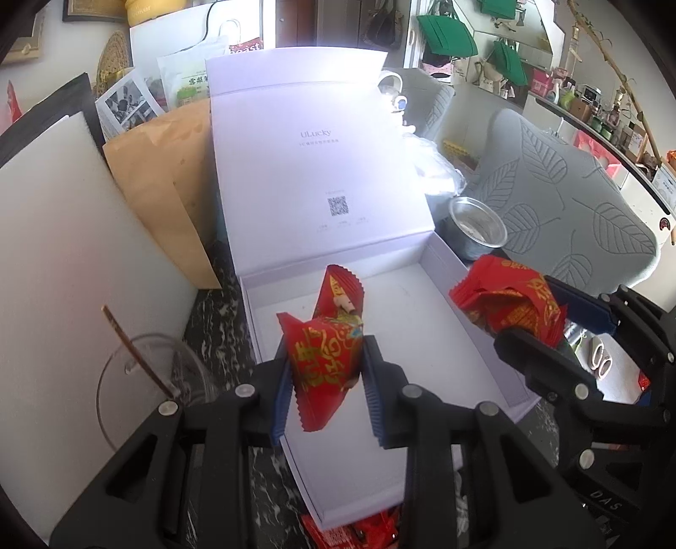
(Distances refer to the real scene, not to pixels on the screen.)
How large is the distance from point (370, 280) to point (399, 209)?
0.088m

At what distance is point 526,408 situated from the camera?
0.158 meters

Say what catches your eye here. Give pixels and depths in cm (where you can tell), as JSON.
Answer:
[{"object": "drinking glass", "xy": [140, 380]}, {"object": "open white box", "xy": [427, 338], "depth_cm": 25.4}, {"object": "red snack packet", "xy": [325, 350], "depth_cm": 9.3}]

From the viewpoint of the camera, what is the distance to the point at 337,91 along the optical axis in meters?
0.270

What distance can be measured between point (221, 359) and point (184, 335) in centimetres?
5.4

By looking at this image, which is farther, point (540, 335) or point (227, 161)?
point (227, 161)

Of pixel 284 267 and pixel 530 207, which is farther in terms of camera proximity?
pixel 530 207

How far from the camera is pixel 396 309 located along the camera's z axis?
275 mm

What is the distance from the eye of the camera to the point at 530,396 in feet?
0.560

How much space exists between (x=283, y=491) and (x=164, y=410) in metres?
0.171

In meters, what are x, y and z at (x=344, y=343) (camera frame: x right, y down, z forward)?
(0.006, 0.028, 0.097)

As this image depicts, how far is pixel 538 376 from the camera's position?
2.76 inches

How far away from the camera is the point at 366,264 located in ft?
0.926

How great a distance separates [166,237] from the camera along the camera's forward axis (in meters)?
0.219

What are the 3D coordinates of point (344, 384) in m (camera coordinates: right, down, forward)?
(0.006, 0.045, 0.098)

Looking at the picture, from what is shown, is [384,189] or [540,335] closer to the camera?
[540,335]

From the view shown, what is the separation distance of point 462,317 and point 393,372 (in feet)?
0.715

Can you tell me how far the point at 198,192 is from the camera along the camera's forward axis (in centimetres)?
25.2
